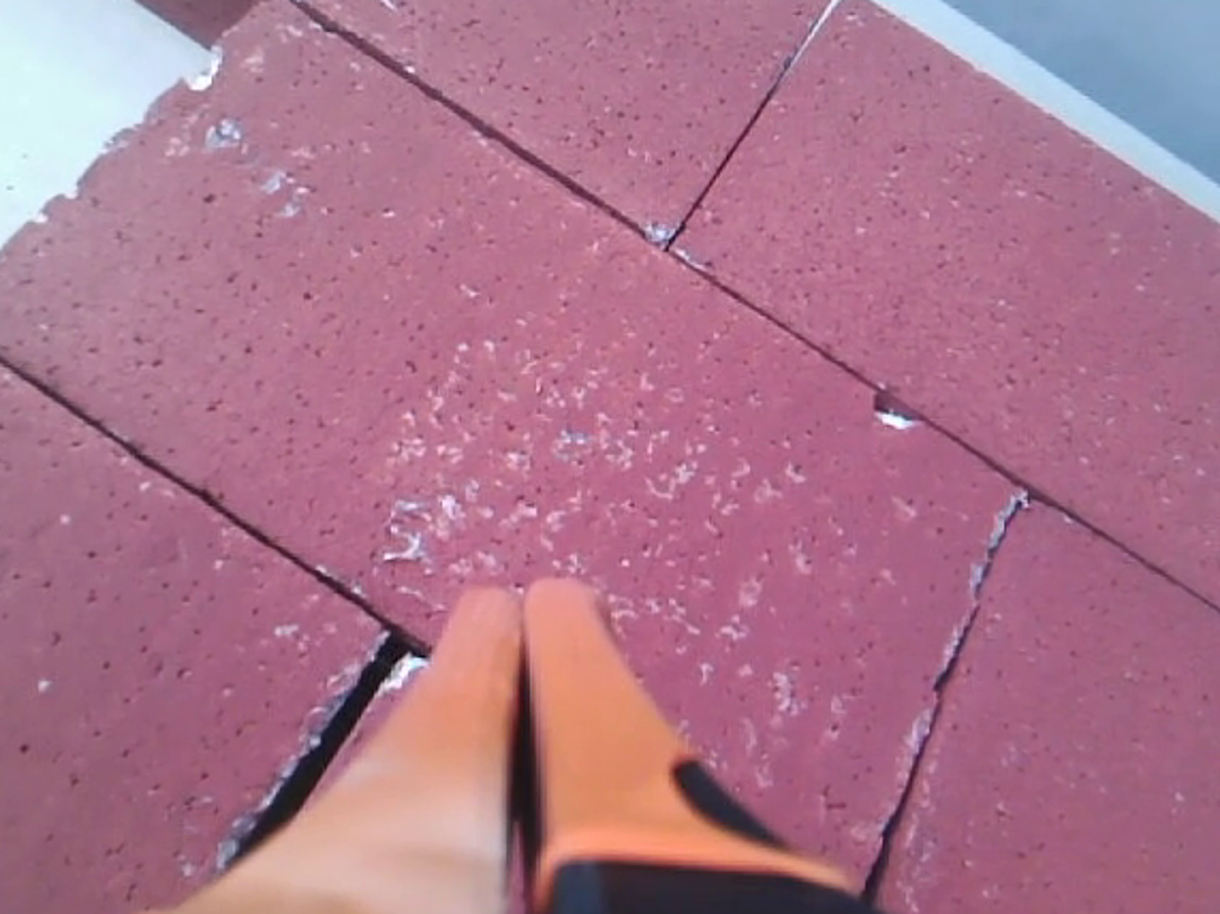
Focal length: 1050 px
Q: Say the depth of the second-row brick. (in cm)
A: 25.4 centimeters
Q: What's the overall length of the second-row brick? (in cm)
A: 23.2 centimeters
